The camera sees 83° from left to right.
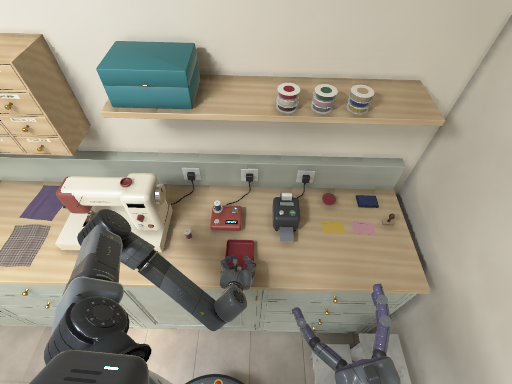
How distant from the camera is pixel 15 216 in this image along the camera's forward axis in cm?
133.8

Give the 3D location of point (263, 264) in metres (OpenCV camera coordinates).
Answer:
(0.031, 0.304, 1.210)

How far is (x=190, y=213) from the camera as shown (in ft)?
4.478

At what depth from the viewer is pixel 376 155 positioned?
137.1 centimetres

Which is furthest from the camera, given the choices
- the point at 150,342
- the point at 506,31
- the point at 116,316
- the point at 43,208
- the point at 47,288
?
the point at 150,342

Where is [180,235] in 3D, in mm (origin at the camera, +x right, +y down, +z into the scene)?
(-337, 194, 1290)

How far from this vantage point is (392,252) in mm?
1255

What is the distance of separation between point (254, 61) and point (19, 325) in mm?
2052

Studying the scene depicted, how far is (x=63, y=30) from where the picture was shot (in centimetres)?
95.5

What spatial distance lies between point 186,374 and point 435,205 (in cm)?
163.1

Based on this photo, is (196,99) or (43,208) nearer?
(196,99)

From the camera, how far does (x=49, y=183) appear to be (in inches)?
57.67

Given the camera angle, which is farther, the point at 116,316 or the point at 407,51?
the point at 407,51

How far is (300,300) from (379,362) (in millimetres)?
837

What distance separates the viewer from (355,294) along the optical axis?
4.102ft

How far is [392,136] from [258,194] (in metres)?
0.667

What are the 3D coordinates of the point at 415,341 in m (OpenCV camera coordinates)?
(0.761, 0.713, 1.378)

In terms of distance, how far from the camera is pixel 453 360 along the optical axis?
1117mm

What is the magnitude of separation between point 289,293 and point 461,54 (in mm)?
1104

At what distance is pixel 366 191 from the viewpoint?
1.468 metres

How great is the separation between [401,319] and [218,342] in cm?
108.0

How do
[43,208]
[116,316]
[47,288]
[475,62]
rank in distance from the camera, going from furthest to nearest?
[43,208] > [47,288] > [475,62] > [116,316]
